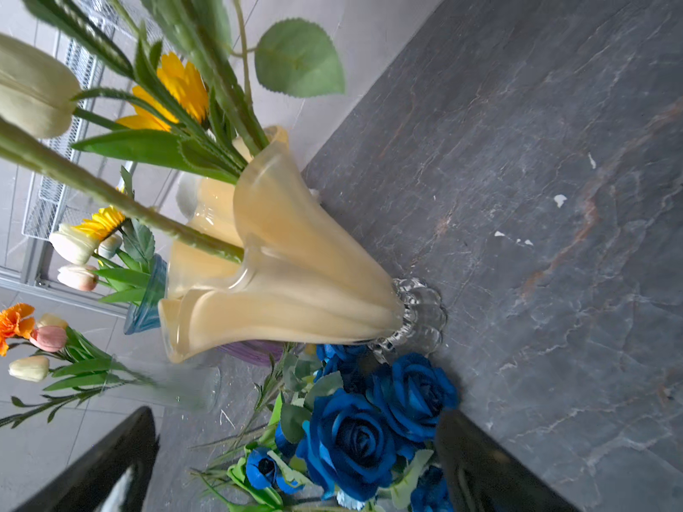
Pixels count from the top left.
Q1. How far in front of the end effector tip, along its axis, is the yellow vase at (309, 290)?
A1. 87 mm from the fingertips.

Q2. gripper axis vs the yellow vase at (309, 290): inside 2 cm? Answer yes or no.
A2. yes

